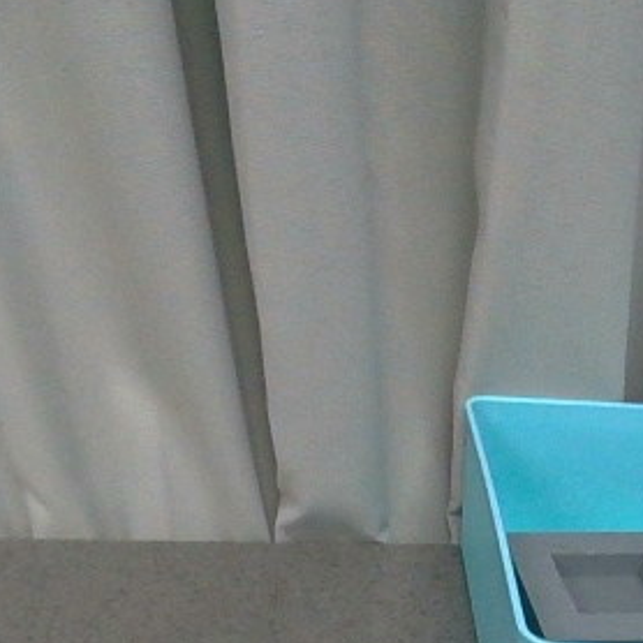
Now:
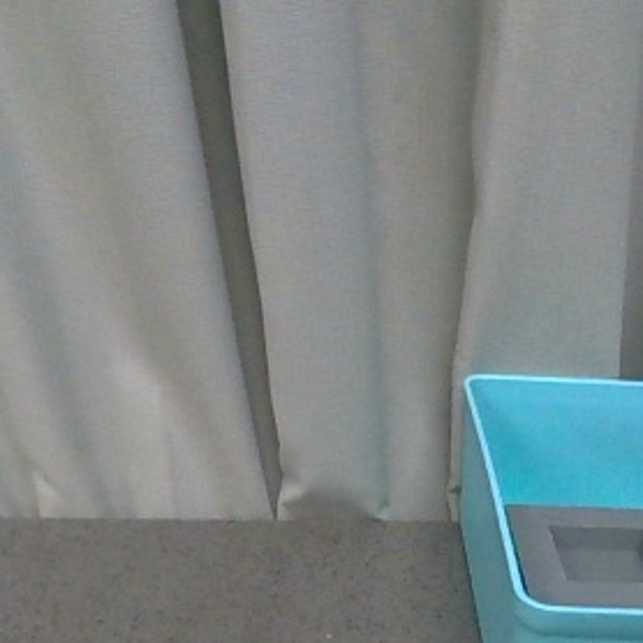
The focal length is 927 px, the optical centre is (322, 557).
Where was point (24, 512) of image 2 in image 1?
[17, 533]
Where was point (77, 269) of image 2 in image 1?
[71, 288]
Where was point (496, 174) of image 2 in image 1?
[499, 194]
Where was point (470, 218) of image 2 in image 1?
[473, 238]
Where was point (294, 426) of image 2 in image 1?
[292, 448]
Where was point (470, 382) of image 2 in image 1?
[472, 404]
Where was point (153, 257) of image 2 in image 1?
[149, 277]
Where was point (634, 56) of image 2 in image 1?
[641, 75]
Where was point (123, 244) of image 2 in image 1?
[118, 262]
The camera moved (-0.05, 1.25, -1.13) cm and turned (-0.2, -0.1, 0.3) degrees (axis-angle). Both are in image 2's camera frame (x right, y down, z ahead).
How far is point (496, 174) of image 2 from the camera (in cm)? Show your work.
In image 1: (499, 194)
Lens distortion: small
Corrected for the turn = (499, 194) rotated by (0.2, 0.1, -0.3) degrees = (499, 189)
Shift in y = 189 - 174 = 15 px
Pixels from centre = 189 - 557 = -368 px
Depth = (focal length * move down - pixels from centre * move ahead) / shift = (927 * 1.25 - (-368) * (-1.13)) / 15 = (1158.75 - 415.84) / 15 = 742.91 / 15 = 49.5 cm
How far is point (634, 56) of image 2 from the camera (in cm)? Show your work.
In image 1: (641, 75)
Lens distortion: small
Corrected for the turn = (641, 75) rotated by (0.2, 0.1, -0.3) degrees = (641, 69)
Shift in y = 69 - 56 = 13 px
Pixels from centre = 69 - 557 = -488 px
Depth = (focal length * move down - pixels from centre * move ahead) / shift = (927 * 1.25 - (-488) * (-1.13)) / 13 = (1158.75 - 551.44) / 13 = 607.31 / 13 = 46.7 cm
